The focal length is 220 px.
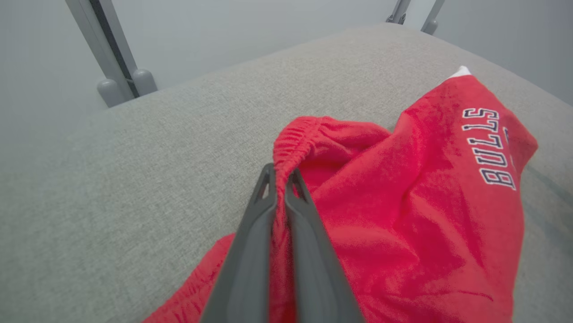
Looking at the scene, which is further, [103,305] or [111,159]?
[111,159]

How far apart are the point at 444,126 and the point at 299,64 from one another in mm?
194

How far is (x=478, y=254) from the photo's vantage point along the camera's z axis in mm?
110

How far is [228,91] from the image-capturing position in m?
0.242

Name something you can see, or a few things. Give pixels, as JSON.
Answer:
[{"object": "waistband", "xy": [295, 139]}]

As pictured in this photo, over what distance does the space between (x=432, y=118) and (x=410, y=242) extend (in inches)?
4.00

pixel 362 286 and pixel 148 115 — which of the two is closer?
pixel 362 286

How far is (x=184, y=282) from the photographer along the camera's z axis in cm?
11.5

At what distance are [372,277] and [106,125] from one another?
0.819ft

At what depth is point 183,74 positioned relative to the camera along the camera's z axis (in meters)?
0.529

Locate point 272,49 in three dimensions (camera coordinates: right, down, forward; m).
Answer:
(-0.037, -0.317, 0.650)

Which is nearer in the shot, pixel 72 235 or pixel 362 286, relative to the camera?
pixel 362 286

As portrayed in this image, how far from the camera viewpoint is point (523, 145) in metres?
0.163

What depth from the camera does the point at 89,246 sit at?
0.417 ft

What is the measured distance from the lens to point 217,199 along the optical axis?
152mm

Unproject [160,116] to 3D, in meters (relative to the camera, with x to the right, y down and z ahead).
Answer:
(-0.120, -0.037, 0.210)

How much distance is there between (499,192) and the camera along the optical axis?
12.6 cm

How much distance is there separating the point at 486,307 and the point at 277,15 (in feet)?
2.219
